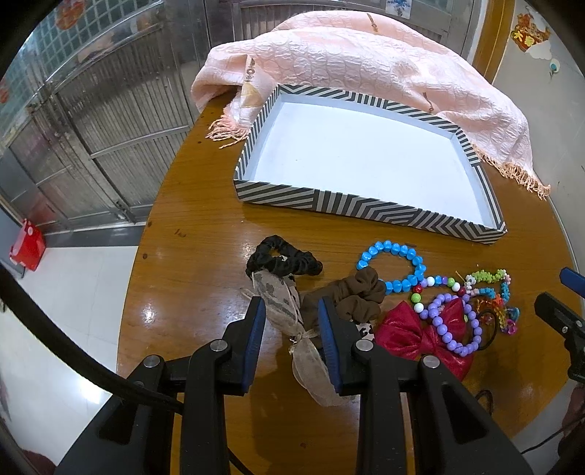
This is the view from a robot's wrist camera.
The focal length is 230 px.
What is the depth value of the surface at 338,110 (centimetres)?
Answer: I'd say 31.6 centimetres.
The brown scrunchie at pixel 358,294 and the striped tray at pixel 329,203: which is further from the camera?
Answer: Farther: the striped tray
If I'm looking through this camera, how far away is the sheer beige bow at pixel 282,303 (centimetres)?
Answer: Estimated at 15.6 centimetres.
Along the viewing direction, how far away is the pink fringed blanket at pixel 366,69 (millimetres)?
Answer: The depth is 270 millimetres.
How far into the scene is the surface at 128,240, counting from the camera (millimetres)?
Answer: I'd estimate 1140 millimetres.
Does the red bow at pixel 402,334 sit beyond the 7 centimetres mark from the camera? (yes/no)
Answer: yes
